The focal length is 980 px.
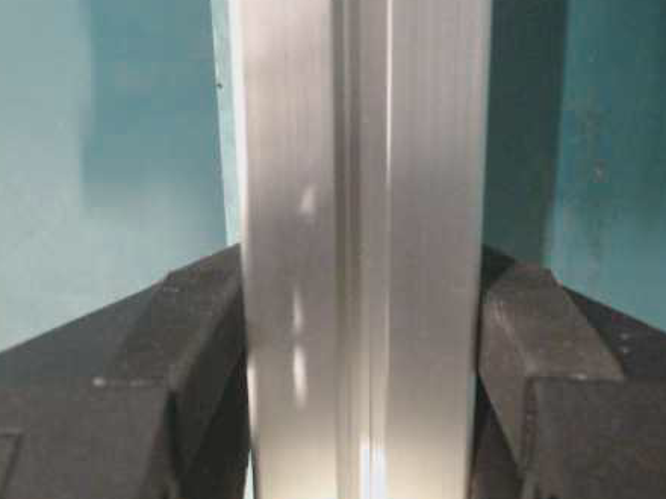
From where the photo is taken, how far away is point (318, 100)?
4.48 inches

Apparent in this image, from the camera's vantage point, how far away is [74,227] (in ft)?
0.582

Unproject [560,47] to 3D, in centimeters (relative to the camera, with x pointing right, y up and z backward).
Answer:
(3.8, 3.4, -16.7)

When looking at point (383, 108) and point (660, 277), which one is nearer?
point (383, 108)

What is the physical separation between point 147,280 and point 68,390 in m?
0.093

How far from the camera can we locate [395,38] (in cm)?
11.2

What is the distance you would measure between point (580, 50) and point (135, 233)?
8.4 cm

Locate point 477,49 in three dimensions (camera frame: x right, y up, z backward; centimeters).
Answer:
(1.7, 2.3, -11.3)

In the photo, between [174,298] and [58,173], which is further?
[58,173]

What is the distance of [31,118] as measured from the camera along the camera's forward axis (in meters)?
0.170

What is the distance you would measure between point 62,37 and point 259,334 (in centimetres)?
7.3

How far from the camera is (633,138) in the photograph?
173mm

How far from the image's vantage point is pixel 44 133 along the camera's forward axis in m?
0.171

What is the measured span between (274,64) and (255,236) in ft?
0.068

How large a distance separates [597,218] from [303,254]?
7.8 centimetres

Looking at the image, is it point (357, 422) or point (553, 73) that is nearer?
point (357, 422)

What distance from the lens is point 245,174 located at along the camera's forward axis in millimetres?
116

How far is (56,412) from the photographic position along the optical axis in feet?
0.279

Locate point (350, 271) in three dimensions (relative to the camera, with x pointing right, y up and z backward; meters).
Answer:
(0.002, -0.003, -0.124)

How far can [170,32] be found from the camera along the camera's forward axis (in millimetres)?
165
